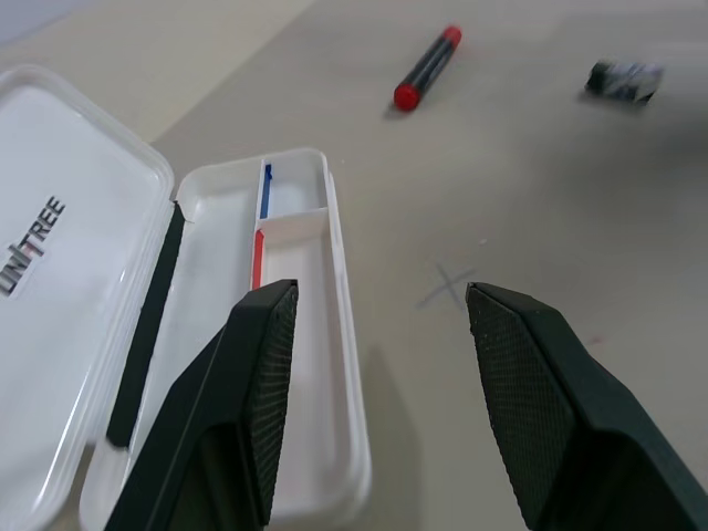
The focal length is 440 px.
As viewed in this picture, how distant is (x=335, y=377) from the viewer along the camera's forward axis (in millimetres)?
157

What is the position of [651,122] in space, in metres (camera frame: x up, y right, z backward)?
(0.084, 0.171, -0.249)

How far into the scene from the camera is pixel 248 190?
0.242m

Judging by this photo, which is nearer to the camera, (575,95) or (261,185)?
(261,185)

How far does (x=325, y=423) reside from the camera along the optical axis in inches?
5.71

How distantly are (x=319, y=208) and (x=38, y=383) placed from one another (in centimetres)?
12.3

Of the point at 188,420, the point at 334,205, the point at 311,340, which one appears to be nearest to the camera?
the point at 188,420

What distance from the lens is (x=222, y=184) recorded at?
0.783 feet

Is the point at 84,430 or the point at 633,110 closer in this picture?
the point at 84,430

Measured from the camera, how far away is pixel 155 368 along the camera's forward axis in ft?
0.562

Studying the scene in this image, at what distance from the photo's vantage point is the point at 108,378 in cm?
15.4

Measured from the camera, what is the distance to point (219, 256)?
21.2 cm

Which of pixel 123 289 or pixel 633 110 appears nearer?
pixel 123 289

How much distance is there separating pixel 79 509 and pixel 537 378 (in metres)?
0.148

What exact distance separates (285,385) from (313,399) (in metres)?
0.072

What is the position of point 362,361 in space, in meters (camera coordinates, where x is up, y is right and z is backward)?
(-0.034, 0.003, -0.159)

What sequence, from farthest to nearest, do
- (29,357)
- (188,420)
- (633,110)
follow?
(633,110) → (29,357) → (188,420)

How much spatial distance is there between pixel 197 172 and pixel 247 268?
0.227 ft

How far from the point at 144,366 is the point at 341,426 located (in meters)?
0.083

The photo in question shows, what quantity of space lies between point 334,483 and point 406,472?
0.022 m

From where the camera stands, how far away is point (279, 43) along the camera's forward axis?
0.413 metres

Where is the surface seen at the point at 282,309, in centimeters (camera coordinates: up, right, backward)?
(-0.8, -1.4, -8.7)

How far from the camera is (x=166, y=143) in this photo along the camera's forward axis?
0.991 feet
